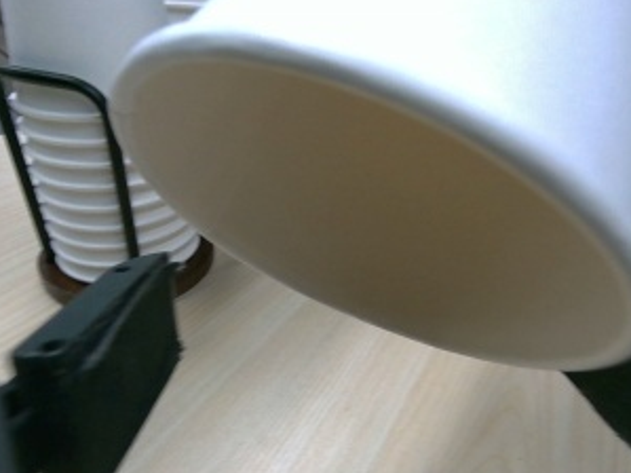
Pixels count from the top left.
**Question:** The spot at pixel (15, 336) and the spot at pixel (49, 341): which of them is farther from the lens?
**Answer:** the spot at pixel (15, 336)

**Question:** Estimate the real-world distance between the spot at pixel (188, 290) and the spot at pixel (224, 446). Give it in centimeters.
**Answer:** 11.1 cm

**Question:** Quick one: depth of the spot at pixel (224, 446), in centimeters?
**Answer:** 19.7 cm

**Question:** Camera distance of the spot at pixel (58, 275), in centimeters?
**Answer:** 26.8 cm

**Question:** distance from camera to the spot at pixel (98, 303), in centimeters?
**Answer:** 7.6 cm

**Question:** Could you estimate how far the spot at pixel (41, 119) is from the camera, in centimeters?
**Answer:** 22.0 cm

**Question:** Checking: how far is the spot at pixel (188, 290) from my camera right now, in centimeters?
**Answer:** 28.4 cm

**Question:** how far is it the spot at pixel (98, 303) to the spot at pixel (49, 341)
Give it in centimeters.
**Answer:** 1.1 cm

